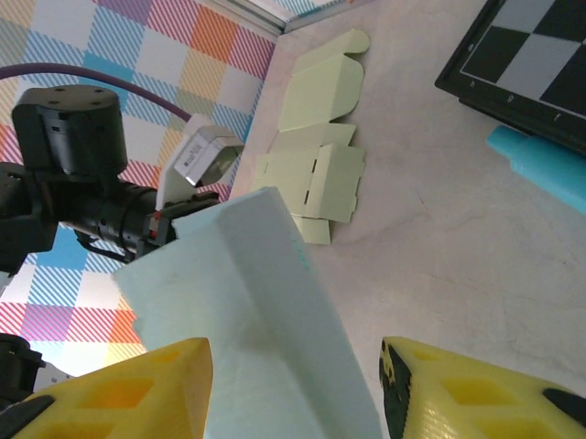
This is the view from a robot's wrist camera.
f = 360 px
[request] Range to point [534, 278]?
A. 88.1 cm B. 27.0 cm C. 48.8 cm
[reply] B. 27.0 cm
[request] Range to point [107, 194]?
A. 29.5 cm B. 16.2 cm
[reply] A. 29.5 cm
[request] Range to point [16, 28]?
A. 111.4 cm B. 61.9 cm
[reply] B. 61.9 cm
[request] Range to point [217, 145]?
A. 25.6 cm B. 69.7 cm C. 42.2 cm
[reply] A. 25.6 cm
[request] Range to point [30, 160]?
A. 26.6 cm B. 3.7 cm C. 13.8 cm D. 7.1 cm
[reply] A. 26.6 cm
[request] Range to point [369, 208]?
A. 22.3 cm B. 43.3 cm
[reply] B. 43.3 cm
